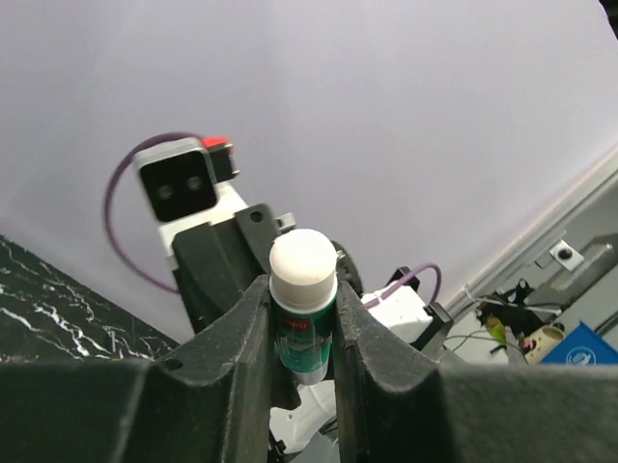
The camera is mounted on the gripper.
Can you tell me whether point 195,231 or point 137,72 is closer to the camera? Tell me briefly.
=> Point 195,231 is nearer.
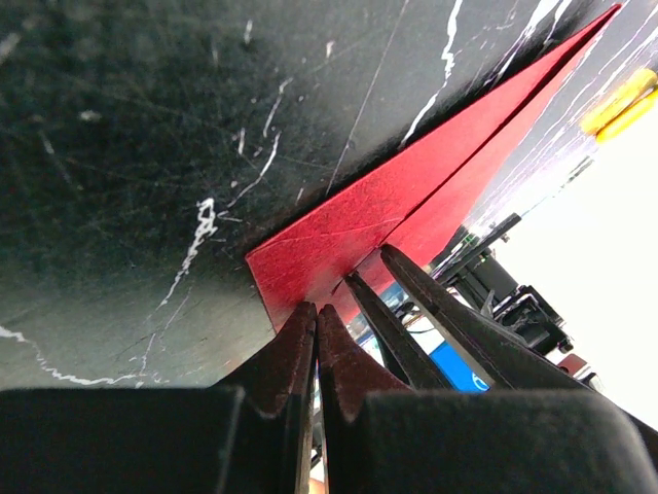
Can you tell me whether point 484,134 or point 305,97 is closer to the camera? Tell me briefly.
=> Point 305,97 is nearer.
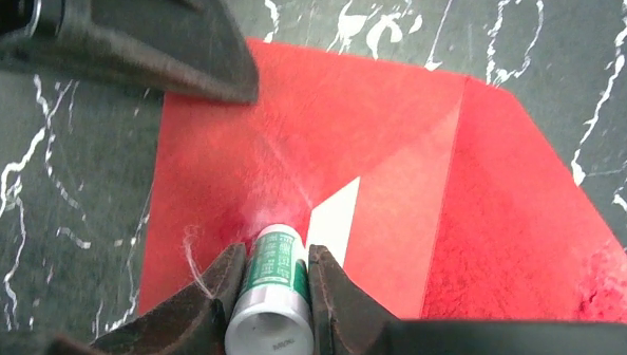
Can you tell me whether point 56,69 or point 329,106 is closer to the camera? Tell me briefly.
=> Point 56,69 is nearer.
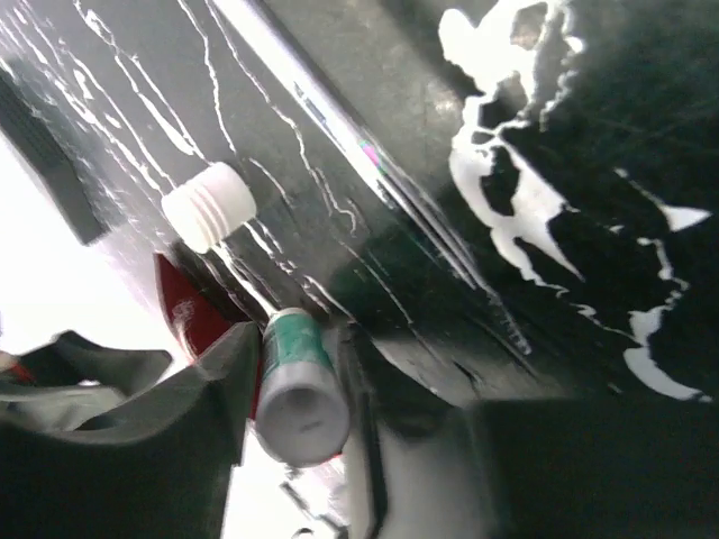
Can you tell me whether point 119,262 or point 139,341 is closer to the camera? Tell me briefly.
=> Point 119,262 is nearer.
